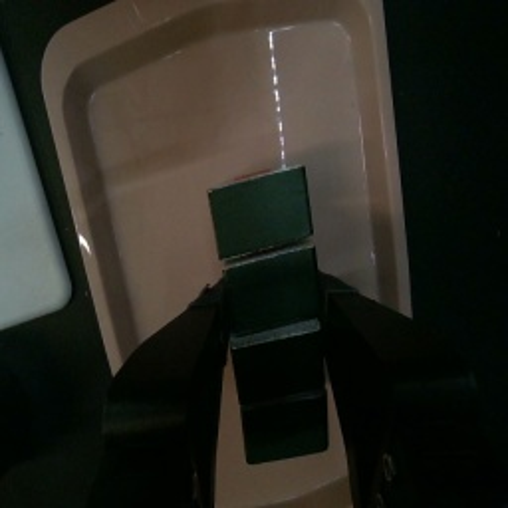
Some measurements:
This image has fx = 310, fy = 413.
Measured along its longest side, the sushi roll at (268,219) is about 3 cm.
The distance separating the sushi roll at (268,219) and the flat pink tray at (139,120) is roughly 8 cm.
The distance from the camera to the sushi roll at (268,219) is 11 cm.
